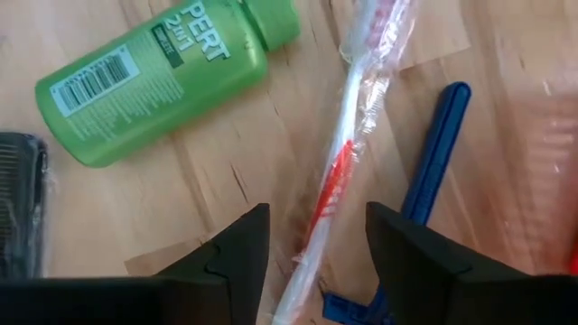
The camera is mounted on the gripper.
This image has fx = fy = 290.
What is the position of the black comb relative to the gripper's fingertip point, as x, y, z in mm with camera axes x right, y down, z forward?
(-127, -24, 15)
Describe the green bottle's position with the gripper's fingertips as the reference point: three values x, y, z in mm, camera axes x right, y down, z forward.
(-53, -49, -11)
